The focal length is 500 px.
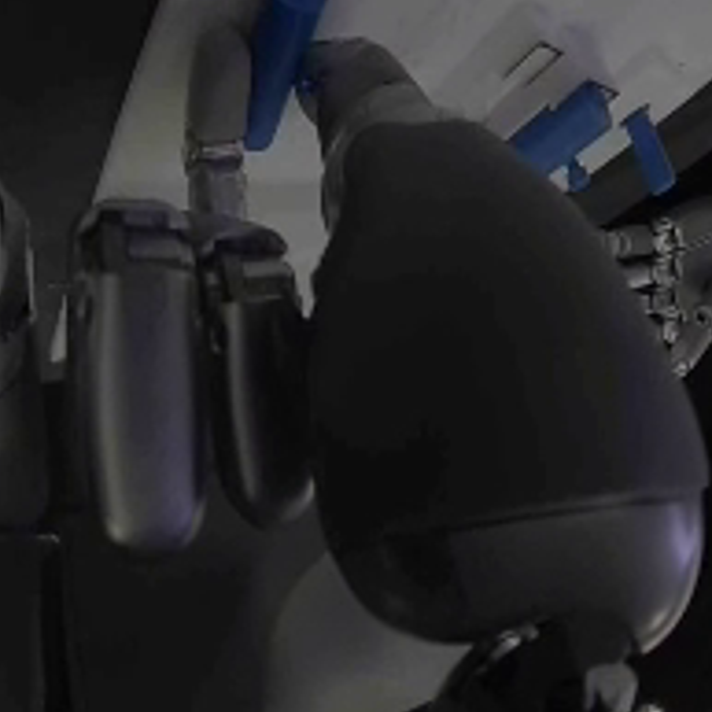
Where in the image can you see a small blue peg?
(293, 42)

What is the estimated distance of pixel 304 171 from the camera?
187 millimetres

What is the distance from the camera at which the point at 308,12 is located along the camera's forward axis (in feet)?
0.329

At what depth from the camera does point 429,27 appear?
0.138 m

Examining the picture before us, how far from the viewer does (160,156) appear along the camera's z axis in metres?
0.151

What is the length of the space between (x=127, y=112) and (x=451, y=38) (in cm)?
10.6

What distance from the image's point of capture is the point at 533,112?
0.205 meters

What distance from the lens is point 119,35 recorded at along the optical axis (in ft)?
0.347

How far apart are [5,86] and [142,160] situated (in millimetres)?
51

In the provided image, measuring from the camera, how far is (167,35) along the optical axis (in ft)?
0.353

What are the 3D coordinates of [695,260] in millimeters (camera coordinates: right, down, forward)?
(285, -45, 366)

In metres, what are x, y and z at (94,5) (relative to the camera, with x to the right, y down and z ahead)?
(-0.063, -0.064, 0.094)

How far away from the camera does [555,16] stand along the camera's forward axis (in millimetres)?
157

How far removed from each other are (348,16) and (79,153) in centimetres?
9.4
